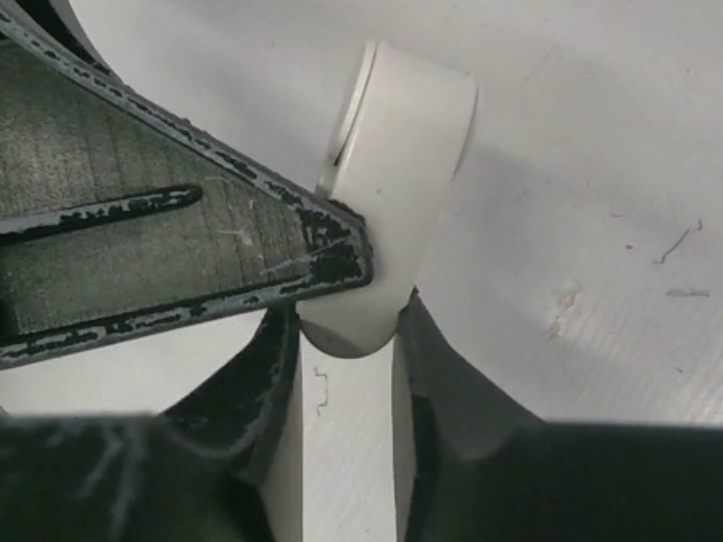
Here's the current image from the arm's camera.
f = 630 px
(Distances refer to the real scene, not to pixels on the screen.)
What's the straight distance from the spot at 84,306 over to the spot at 335,343?
Answer:
4.9 cm
Do you think the spot at 598,145 or the spot at 161,86 is closer to the camera?
Answer:
the spot at 598,145
Has the spot at 375,124 got more than 6 cm of space between it and the camera?
Answer:
yes
Give me the range from the camera to the spot at 335,343.
Answer:
13.0 cm
What's the distance from my viewpoint to the spot at 84,306?
Answer:
11.6 cm
Quick one: depth of the spot at 379,460?
Answer:
24.9 cm
